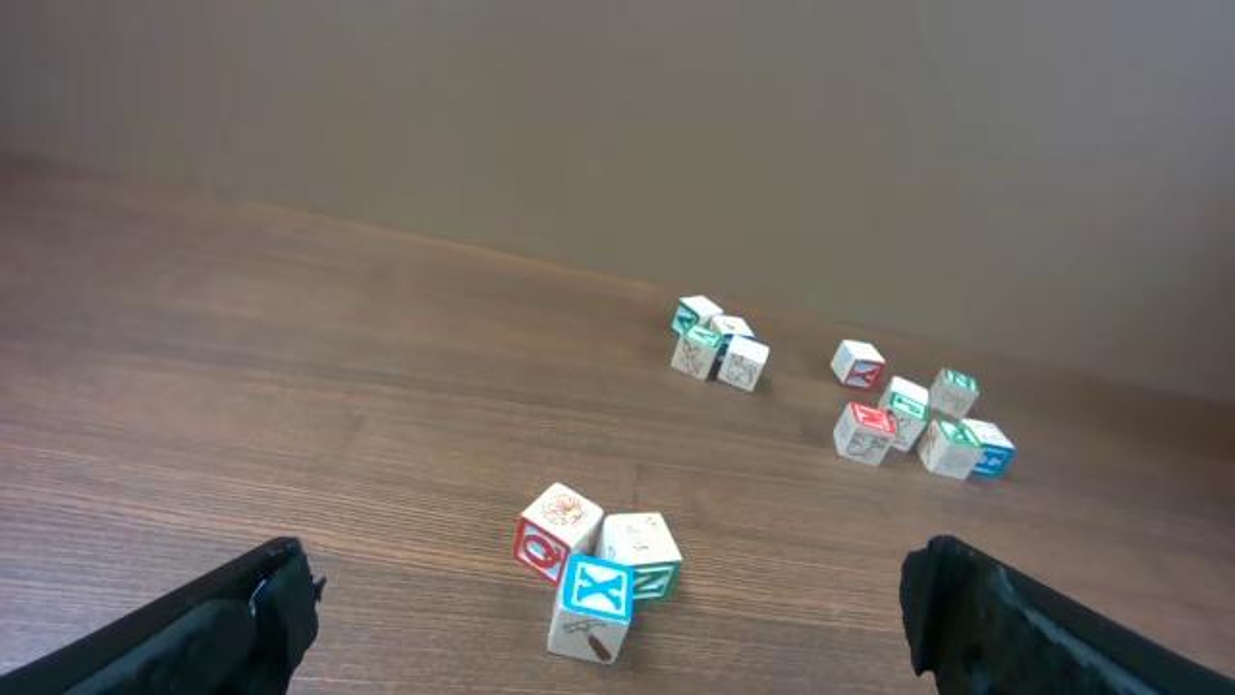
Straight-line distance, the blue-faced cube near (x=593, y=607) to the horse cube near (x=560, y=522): 46 millimeters.
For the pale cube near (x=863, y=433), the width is 38 millimeters.
